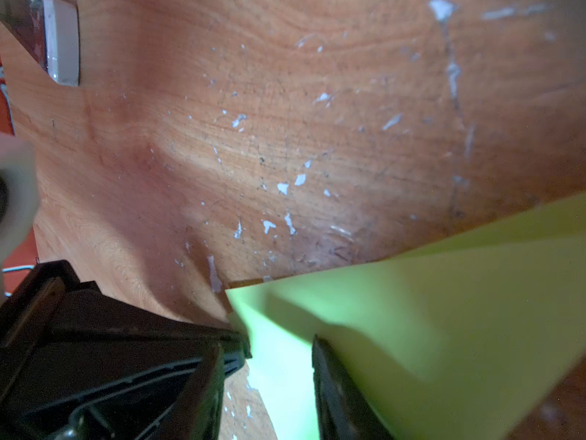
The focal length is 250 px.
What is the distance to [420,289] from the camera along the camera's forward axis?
0.075 m

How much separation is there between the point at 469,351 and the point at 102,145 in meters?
0.238

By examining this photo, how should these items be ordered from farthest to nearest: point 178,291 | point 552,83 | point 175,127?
1. point 178,291
2. point 175,127
3. point 552,83

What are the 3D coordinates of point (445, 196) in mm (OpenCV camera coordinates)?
(40, -6, 69)

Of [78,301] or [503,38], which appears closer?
[503,38]

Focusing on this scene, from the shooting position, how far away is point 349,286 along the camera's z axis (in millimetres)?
88

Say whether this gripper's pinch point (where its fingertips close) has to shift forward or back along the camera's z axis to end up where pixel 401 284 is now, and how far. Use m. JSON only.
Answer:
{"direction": "back", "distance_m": 0.018}

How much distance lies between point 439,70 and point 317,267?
6.5 centimetres

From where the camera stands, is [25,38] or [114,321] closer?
[114,321]

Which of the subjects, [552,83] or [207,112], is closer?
[552,83]

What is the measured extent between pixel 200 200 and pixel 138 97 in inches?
2.96

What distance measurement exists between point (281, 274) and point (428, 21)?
87 mm

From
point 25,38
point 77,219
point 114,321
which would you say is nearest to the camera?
point 114,321

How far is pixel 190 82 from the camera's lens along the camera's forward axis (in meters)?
0.112

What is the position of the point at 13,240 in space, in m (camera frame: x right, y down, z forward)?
(-0.078, 0.005, 0.061)

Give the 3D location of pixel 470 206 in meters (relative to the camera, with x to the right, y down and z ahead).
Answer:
(0.044, -0.003, 0.067)

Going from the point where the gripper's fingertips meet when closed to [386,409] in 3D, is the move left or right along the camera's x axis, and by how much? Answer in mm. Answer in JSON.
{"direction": "right", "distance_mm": 40}

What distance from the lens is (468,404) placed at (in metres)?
0.073

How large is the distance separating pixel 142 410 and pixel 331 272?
0.344 ft

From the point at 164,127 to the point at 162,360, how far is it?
0.354ft

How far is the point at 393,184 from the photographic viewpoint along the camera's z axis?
75 millimetres

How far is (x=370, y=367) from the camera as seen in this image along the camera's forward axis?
87 millimetres

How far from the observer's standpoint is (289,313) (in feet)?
0.346

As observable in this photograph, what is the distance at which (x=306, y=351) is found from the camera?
0.342 ft

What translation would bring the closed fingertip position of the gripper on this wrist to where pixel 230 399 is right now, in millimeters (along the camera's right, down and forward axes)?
(-28, 49, 47)

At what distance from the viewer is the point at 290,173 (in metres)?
0.093

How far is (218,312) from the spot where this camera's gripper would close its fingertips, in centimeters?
5.1
